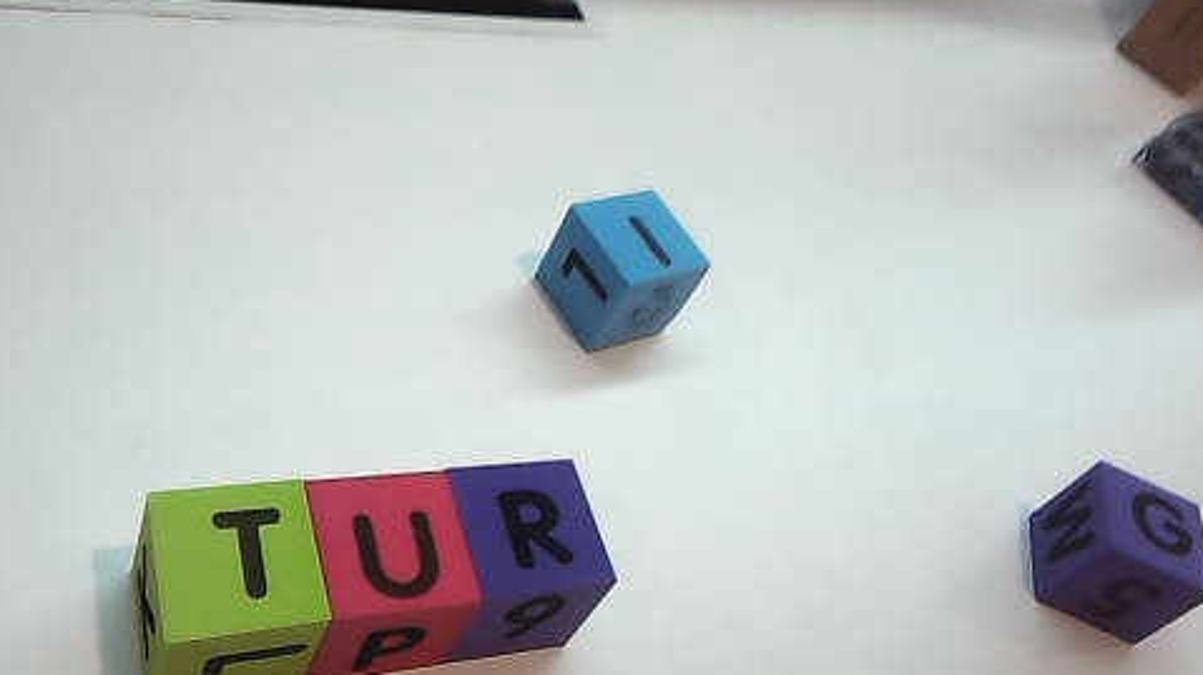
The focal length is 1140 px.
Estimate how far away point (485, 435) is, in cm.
48.1
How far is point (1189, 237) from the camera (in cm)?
78.6
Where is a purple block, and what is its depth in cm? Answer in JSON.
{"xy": [1116, 545], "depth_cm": 48.6}
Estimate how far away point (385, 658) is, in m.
0.388
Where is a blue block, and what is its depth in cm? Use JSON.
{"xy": [619, 272], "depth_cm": 50.1}
